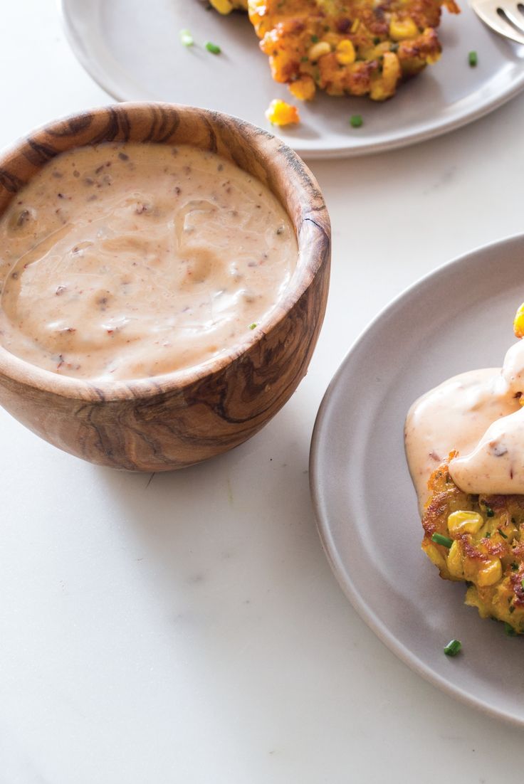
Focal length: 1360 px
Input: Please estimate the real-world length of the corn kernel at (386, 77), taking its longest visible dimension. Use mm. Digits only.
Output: 13
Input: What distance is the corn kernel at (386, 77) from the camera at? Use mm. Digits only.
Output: 362
